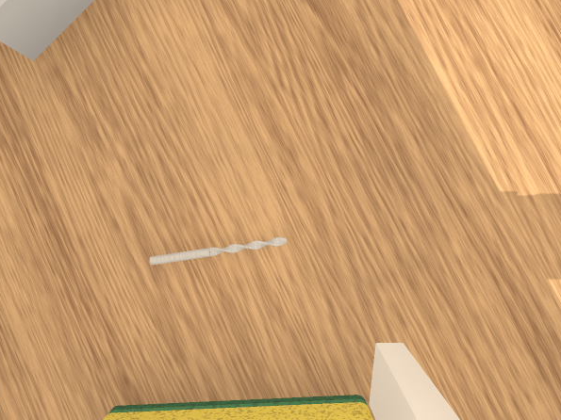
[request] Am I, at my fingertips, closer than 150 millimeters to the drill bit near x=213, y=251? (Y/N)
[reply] Y
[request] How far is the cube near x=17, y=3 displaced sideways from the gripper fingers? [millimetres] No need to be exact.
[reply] Left by 66 millimeters
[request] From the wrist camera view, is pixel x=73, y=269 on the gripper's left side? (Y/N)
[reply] Y
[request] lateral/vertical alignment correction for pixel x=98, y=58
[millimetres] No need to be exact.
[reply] Left by 44 millimeters, then up by 74 millimeters
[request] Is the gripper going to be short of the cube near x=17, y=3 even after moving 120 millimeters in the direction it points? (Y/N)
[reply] N
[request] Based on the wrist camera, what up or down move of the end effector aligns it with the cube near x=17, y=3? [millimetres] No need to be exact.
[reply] Up by 93 millimeters
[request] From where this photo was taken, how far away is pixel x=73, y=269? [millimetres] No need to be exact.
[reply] 197 millimeters
